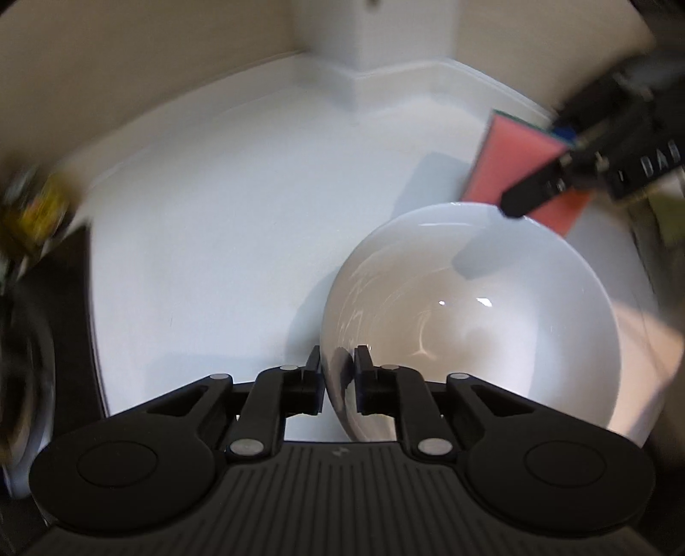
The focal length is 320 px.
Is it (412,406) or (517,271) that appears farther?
(517,271)

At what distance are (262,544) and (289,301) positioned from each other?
0.711 feet

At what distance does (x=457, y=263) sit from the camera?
0.628 ft

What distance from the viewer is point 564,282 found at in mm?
164

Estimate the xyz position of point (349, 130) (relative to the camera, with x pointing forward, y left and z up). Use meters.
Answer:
(0.358, -0.007, 0.182)

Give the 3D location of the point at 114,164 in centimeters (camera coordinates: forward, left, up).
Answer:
(36.4, 33.5, 17.4)

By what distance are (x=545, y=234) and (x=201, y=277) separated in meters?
0.267

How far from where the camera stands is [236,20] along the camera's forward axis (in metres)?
0.310

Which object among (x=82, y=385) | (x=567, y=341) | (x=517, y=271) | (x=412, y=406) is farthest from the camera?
(x=82, y=385)

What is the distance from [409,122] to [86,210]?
45.1 centimetres

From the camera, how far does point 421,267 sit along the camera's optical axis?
190 millimetres

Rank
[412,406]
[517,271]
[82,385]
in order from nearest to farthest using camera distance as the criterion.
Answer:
[412,406]
[517,271]
[82,385]

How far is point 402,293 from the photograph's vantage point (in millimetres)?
190

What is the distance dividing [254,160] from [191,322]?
0.648 feet

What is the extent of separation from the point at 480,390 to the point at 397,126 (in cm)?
35.5

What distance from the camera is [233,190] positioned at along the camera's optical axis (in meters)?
0.318

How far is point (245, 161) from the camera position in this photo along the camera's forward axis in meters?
0.340

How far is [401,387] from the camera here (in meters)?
0.091

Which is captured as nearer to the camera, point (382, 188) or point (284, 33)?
point (382, 188)

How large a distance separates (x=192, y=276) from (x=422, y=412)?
0.248 meters

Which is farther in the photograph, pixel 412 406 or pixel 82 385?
pixel 82 385

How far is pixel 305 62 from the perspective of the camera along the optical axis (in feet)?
1.106

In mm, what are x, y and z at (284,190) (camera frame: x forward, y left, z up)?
(312, 59, 93)
